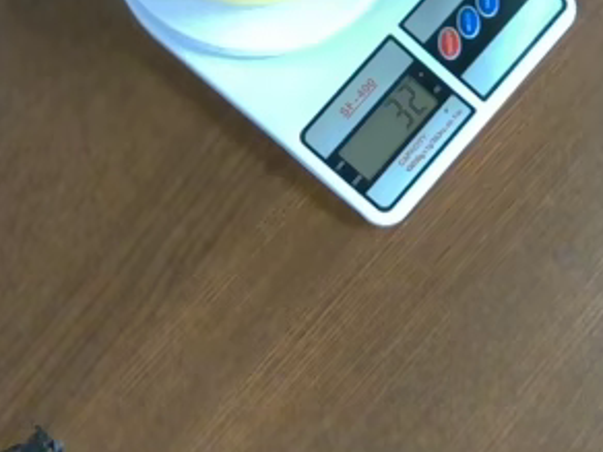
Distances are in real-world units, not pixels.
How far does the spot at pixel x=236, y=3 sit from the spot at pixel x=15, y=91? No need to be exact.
5 in

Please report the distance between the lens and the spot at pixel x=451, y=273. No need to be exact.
13 in

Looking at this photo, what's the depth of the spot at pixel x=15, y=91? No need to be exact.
14 in

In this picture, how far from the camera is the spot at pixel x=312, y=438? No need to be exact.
12 in

